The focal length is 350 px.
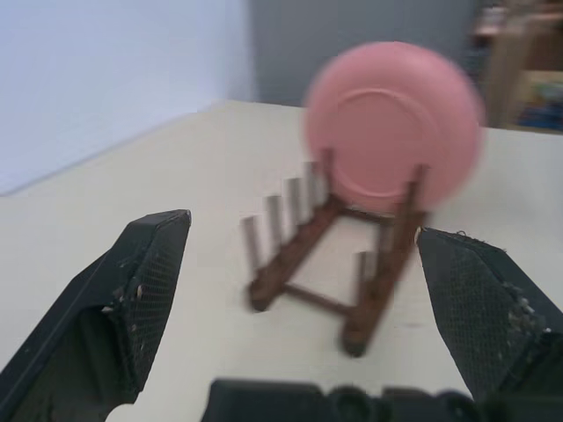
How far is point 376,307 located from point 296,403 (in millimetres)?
239

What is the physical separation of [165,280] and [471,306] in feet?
0.23

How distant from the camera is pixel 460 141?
0.30 meters

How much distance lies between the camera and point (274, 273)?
0.31 meters

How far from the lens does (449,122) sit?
0.29 meters

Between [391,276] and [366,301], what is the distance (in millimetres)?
38

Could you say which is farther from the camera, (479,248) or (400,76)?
(400,76)

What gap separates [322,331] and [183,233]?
0.21 meters

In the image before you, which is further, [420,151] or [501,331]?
[420,151]

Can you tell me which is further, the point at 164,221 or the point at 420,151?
the point at 420,151

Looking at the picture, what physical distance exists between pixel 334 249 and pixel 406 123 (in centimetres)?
13.8

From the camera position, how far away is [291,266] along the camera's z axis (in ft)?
1.05

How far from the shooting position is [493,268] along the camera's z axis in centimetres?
7.1

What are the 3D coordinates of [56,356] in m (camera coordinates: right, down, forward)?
(-0.035, 0.023, 0.054)

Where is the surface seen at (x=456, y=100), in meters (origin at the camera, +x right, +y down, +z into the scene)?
(0.145, -0.093, 0.286)

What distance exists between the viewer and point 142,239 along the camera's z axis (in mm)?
74

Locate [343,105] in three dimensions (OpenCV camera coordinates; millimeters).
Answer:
(58, -100, 325)

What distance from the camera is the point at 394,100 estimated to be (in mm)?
301

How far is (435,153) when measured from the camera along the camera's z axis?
30.8 centimetres

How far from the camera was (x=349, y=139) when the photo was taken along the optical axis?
0.34 m

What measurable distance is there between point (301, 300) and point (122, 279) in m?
0.25
